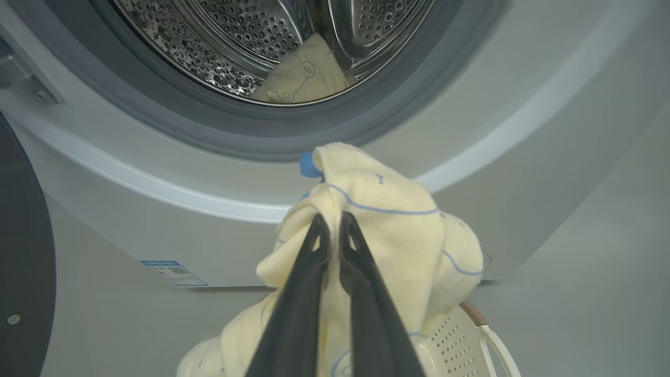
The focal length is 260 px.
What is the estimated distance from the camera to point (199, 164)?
254mm

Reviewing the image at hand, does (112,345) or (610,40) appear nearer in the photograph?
(610,40)

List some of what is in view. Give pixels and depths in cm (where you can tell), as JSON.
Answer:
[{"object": "steel drum", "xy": [235, 42]}, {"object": "grey seal", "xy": [209, 131], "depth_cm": 22.5}, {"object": "washing machine door", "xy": [20, 251]}]

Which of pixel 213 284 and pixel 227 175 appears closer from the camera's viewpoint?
pixel 227 175

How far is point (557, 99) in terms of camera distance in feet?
0.601

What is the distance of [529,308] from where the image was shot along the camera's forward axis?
0.413 m

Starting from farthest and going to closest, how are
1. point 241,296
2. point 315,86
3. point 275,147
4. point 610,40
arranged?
point 241,296, point 315,86, point 275,147, point 610,40

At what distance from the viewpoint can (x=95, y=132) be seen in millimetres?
227

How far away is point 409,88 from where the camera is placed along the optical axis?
0.649 ft

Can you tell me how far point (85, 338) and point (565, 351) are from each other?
81.4cm

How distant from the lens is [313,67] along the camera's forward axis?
33.7cm

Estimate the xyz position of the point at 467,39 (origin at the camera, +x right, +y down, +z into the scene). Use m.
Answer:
(0.085, -0.093, 0.165)

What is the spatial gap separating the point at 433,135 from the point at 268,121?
0.522ft

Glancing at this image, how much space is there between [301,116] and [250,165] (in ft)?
0.231

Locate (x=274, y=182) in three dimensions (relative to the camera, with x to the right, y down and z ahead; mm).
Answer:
(-66, 1, 276)

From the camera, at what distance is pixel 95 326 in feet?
1.504

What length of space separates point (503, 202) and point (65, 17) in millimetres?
408

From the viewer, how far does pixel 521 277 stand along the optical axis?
1.466 ft
